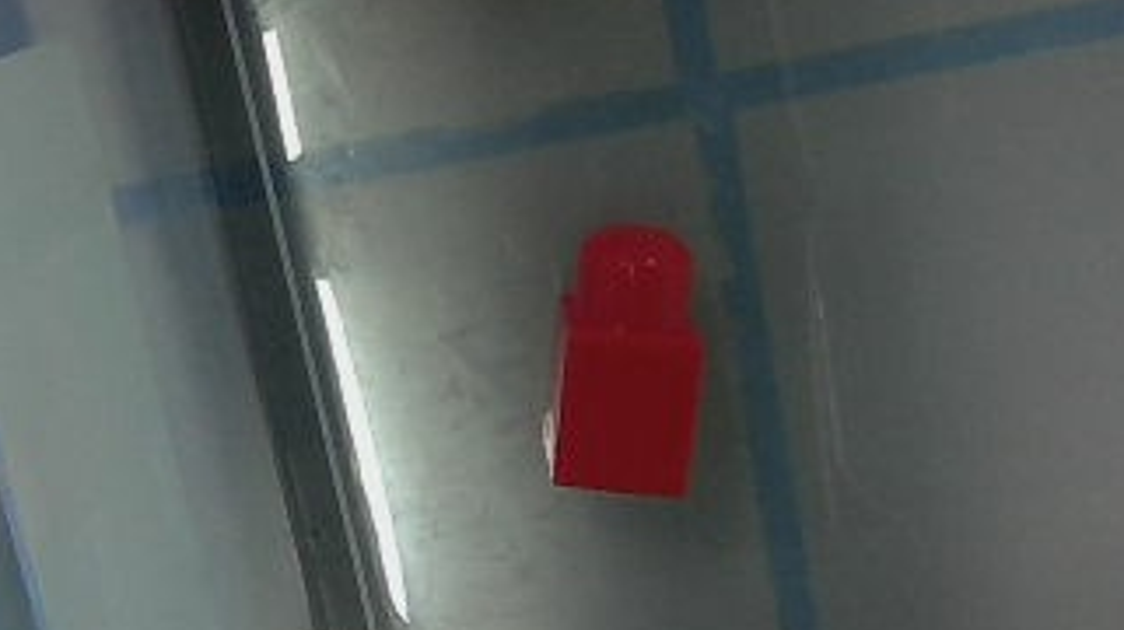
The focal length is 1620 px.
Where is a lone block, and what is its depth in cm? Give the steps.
Location: (635, 358)
Endpoints: (621, 495), (643, 227)
Size in the image = sqrt((643 - 621)**2 + (495 - 227)**2) = 269 px
Actual size ~ 6.2 cm
Depth = focal length * actual size / size in the image = 1620 * 6.2 / 269 = 37.3 cm
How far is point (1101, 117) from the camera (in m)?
0.387
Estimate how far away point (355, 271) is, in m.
0.389
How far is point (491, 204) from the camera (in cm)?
38.7
